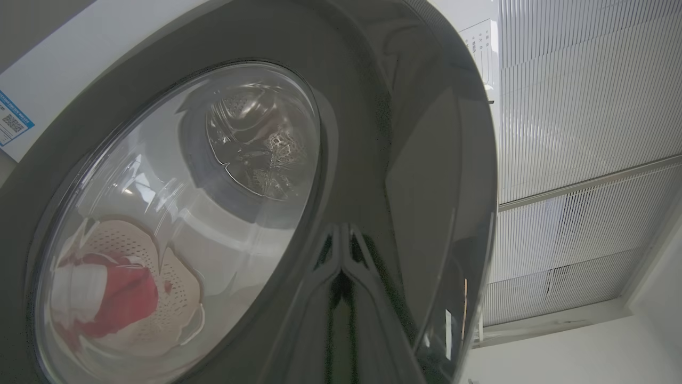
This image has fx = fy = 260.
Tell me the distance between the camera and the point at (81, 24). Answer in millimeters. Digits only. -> 281
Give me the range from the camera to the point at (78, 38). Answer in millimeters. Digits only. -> 289
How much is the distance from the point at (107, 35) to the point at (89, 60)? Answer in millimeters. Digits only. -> 45
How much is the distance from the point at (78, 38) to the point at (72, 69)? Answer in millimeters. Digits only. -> 46
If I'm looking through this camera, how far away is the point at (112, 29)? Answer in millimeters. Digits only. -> 294
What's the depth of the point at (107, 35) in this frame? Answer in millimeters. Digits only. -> 297
